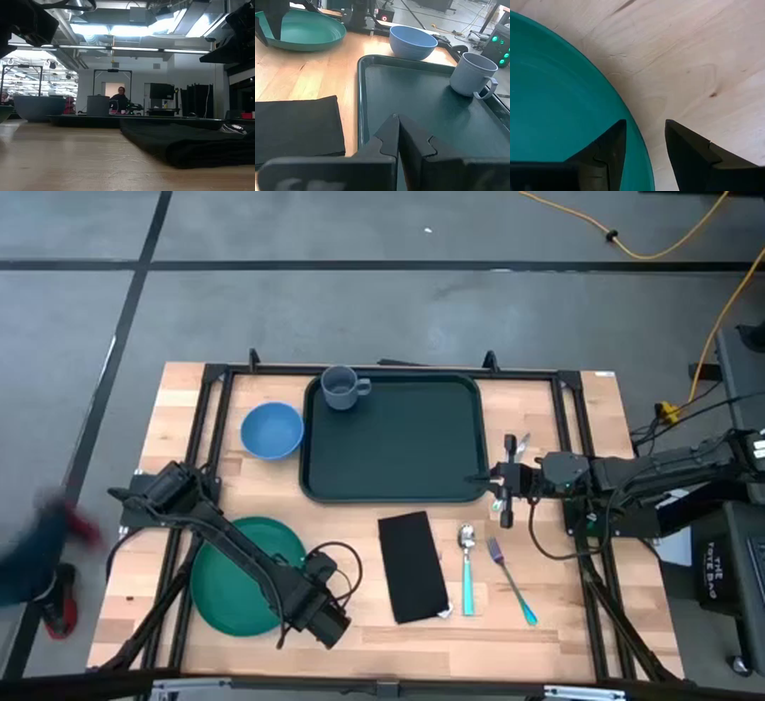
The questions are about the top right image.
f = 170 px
1. How far is the plate @ column 522, row 101 from point column 520, row 128, in centimeters? Number only.
2.6
2. distance from camera to the plate @ column 522, row 101, in centimeters? Number only.
13.7
3. What's the camera's distance to point column 560, row 100, in centimeters? Number only.
13.4
4. Calculate the distance from point column 628, row 42 to point column 729, row 25. Measure in centimeters. Number only.
6.8
5. How far off is point column 638, row 11 from whoever took this picture, in centimeters? Number only.
12.0
